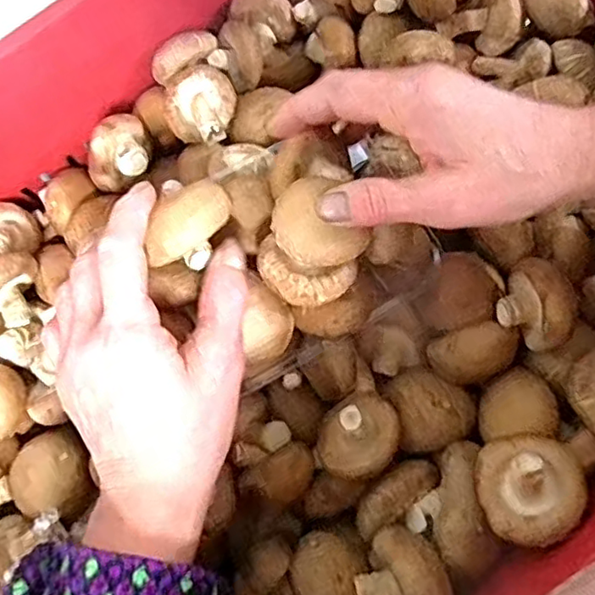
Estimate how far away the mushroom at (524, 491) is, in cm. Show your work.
Endpoints: (476, 490), (587, 490)
True span ≈ 5.3 cm
Apparent span = 587 − 476 = 111 px
Focal length ≈ 630 px
Depth = focal length × true span / apparent span = 630 × 5.3 / 111 = 30.1 cm
